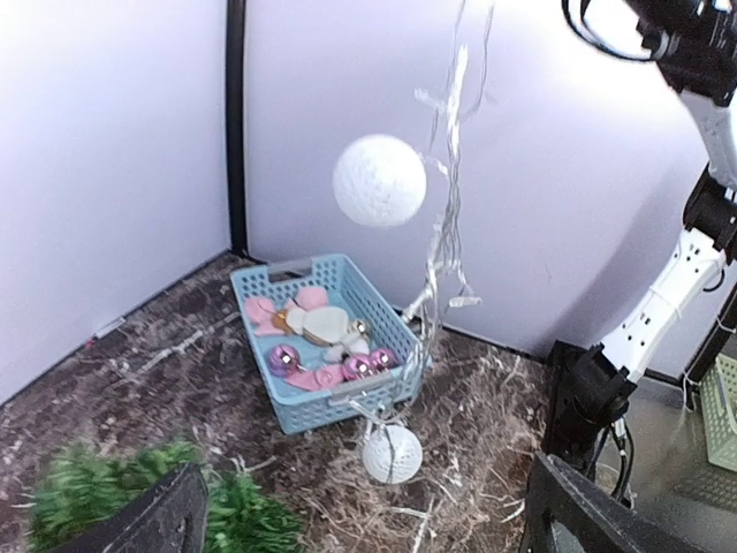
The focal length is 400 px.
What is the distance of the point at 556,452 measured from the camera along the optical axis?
452 mm

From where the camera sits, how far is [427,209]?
684mm

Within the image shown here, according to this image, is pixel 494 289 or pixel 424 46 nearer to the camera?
pixel 424 46

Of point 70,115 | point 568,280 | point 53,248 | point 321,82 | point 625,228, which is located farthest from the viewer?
point 321,82

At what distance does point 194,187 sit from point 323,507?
0.637 metres

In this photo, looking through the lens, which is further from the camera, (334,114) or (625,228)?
(334,114)

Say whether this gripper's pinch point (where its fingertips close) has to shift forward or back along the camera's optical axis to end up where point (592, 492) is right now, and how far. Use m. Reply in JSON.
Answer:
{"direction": "back", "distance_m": 0.027}

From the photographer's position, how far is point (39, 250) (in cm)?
46.6

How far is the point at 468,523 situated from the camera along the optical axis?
381mm

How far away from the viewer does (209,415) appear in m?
0.486

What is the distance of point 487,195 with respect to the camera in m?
0.621

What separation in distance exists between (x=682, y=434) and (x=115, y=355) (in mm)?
948

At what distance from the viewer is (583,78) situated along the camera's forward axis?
0.465 m

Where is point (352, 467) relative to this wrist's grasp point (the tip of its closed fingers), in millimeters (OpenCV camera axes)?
(-10, 176, 351)

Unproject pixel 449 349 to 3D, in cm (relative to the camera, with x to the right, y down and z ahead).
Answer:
(15.2, 12.0, 64.2)

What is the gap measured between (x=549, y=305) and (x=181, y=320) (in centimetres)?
65.5

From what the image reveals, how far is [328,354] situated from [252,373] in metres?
0.118

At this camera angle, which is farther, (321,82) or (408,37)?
(321,82)

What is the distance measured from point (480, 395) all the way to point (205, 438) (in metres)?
0.394

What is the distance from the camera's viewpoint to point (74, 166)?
48.4cm

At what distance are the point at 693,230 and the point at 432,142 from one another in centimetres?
42.4

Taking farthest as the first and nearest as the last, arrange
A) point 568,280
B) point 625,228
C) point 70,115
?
point 568,280
point 625,228
point 70,115

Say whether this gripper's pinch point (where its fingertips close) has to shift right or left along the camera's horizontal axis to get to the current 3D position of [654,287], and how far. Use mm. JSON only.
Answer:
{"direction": "right", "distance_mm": 348}

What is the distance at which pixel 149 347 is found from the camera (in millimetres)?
577

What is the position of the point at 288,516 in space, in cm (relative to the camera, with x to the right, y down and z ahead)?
(-7.8, 26.3, 37.7)

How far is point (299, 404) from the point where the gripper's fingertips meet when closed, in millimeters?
354

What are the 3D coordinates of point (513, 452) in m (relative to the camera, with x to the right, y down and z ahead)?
(0.207, 0.233, 0.467)
